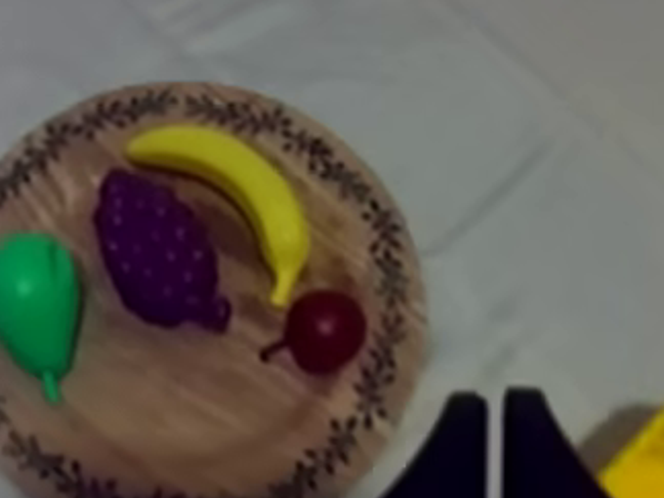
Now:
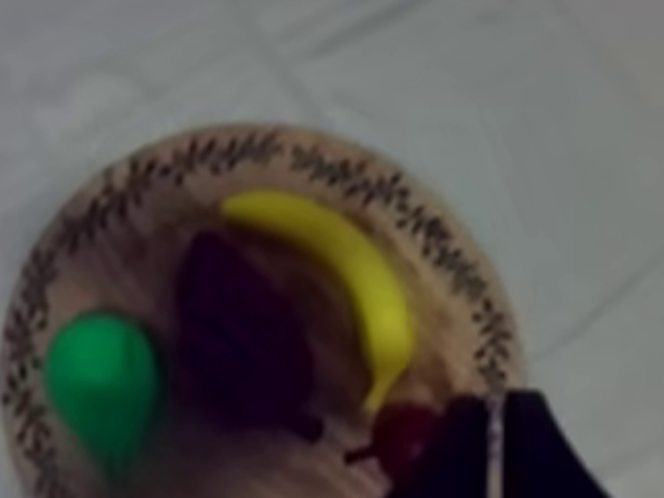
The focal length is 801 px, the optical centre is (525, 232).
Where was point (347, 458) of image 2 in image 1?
[262, 354]
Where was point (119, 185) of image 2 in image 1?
[39, 146]
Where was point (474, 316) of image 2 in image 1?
[363, 215]
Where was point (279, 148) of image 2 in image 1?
[174, 100]
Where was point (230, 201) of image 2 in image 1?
[135, 146]
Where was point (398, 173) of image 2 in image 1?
[279, 107]
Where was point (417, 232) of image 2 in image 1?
[301, 152]
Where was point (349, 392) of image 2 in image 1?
[258, 294]
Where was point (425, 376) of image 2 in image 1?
[324, 273]
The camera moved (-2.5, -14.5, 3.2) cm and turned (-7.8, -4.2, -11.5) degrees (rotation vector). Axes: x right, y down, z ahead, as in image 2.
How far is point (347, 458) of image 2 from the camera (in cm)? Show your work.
Match in image 1: (262, 354)
Lens distortion: too large to triangulate
Depth by eye ≈ 42.3 cm
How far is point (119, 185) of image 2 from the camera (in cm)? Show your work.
Match in image 1: (39, 146)
Lens distortion: too large to triangulate
Depth by eye ≈ 41.1 cm
